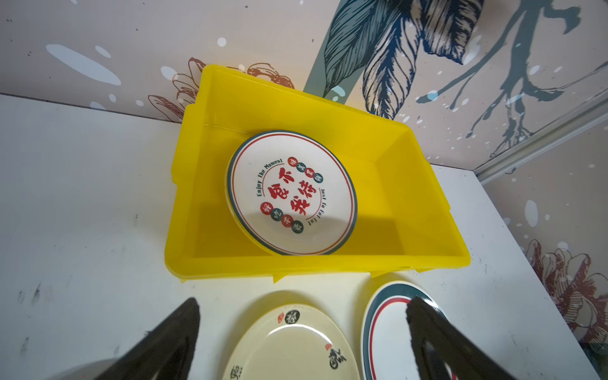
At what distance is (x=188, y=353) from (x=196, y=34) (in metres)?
0.30

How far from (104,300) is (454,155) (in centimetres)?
75.2

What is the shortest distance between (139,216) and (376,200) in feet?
1.22

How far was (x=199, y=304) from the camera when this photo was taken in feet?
0.75

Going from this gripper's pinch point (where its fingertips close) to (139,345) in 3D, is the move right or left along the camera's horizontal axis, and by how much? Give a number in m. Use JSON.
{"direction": "left", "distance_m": 0.051}

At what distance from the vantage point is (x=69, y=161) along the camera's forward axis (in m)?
0.25

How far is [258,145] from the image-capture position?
0.33 metres

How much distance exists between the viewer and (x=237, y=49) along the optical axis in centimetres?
28.3

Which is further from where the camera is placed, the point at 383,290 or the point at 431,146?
the point at 431,146

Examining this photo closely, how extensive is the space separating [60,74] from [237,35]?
8.82 inches

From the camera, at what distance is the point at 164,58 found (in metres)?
0.27

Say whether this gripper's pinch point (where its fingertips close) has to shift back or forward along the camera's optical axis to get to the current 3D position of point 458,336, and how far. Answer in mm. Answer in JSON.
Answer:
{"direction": "back", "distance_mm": 24}

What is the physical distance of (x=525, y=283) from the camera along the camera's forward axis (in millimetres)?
480

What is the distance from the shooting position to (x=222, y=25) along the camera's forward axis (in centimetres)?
25.8

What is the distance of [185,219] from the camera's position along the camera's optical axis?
0.569ft

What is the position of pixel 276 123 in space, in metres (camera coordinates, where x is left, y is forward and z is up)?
(0.043, 0.353, 0.096)

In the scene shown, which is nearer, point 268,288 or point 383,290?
point 268,288

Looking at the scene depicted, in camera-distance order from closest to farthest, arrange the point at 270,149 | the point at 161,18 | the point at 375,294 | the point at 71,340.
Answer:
1. the point at 71,340
2. the point at 161,18
3. the point at 375,294
4. the point at 270,149

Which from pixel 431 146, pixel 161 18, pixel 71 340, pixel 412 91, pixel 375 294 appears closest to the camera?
pixel 71 340

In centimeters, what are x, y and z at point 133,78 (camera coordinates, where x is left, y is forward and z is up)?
(22.6, 28.4, 13.3)

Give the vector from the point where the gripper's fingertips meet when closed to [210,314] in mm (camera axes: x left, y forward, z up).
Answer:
(98, 134, -78)

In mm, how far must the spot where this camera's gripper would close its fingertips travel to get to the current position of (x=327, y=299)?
215

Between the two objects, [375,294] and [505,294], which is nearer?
[375,294]

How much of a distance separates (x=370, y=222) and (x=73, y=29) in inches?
17.96

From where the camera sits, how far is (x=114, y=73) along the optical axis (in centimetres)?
27.6

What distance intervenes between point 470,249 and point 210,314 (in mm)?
516

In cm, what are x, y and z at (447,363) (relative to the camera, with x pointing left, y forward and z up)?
(-4.8, 7.0, -5.5)
